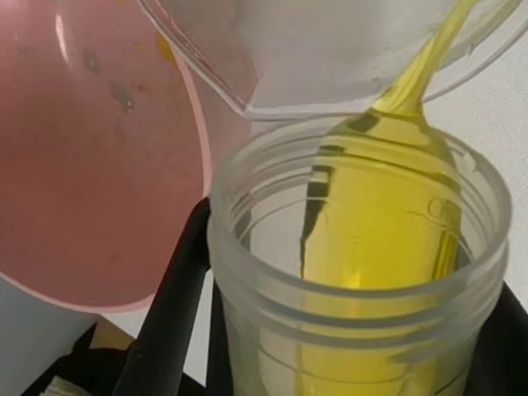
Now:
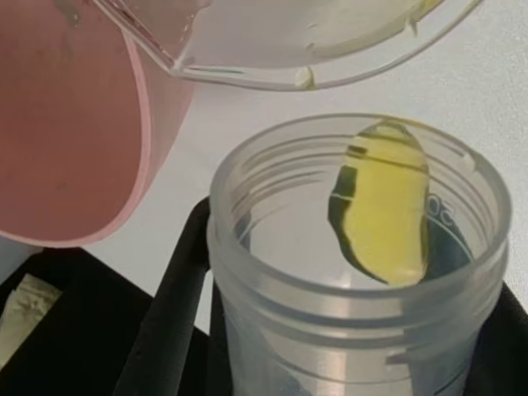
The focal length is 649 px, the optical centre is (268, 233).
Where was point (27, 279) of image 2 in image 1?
[56, 381]
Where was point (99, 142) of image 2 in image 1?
[150, 216]
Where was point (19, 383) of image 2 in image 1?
out of view
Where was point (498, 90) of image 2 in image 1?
out of view
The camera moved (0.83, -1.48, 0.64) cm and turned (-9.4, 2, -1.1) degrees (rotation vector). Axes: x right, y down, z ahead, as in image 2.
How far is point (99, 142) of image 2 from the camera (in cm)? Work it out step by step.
Same point in image 1: (150, 216)
Lens distortion: small
With the camera's turn undone = (150, 216) rotated by (9.4, -2, 1.1) degrees = (125, 105)
Disparity in y = 105 − 142 = -37 px
Pixels from centre = 105 − 233 = -128 px
Depth = (focal length × move down − pixels from centre × move ahead) / disparity = (649 × (-1.48) − (-128) × 0.64) / (-37) = (-960.52 − (-81.92)) / (-37) = -878.6 / (-37) = 23.7 cm
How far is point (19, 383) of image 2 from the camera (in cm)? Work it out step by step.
Same point in image 1: out of view, so can't triangulate
Depth ≈ 78.1 cm
